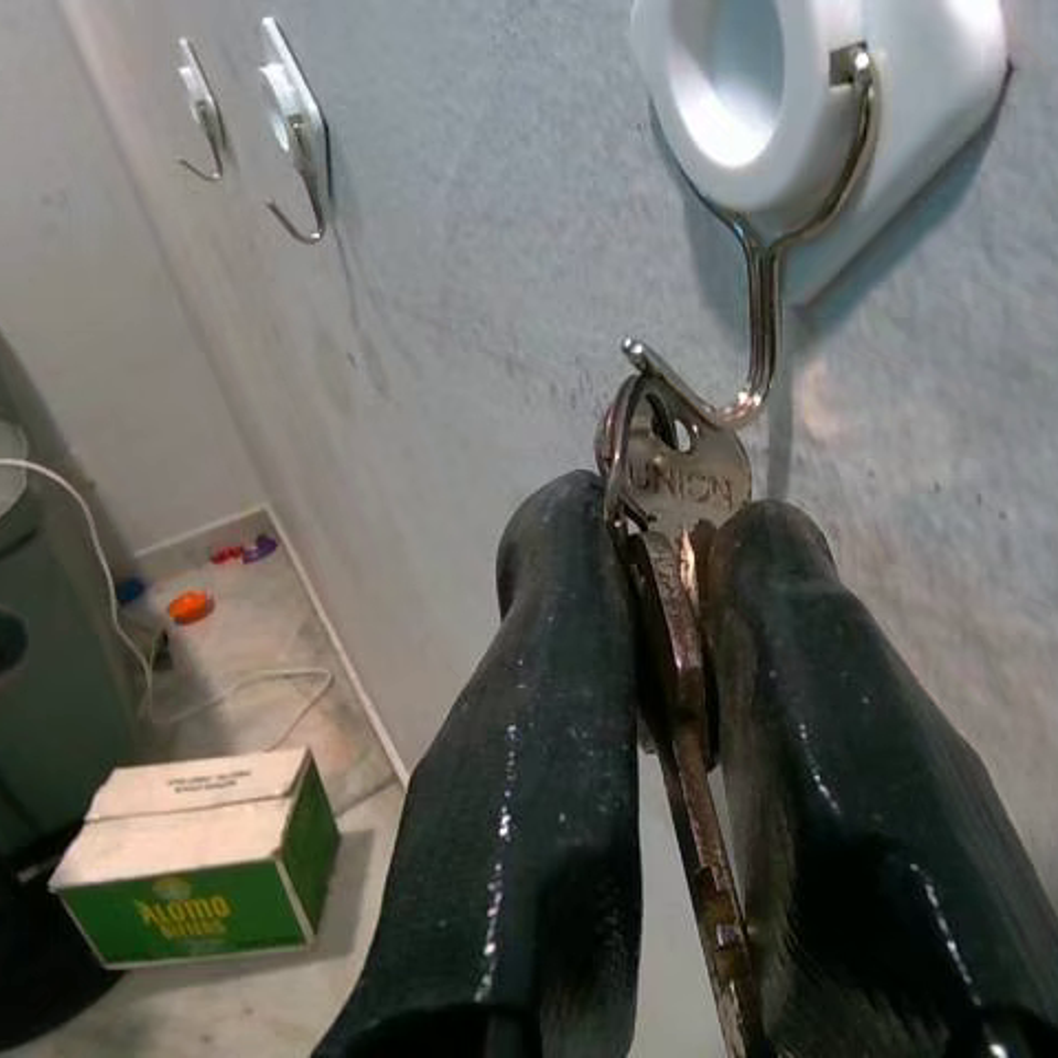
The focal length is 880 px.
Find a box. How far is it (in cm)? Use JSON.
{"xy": [199, 858], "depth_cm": 96.3}
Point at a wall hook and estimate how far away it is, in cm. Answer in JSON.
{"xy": [298, 122], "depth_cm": 28.4}
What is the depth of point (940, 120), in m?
0.079
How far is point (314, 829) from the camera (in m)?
1.032
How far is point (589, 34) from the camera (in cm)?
12.9
